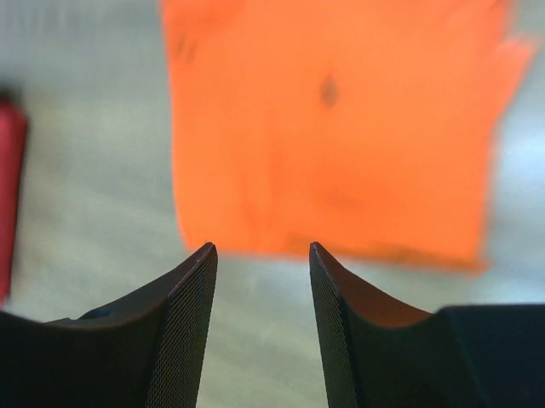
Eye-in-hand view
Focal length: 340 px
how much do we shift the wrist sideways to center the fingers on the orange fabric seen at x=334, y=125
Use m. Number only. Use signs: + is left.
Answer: -0.047
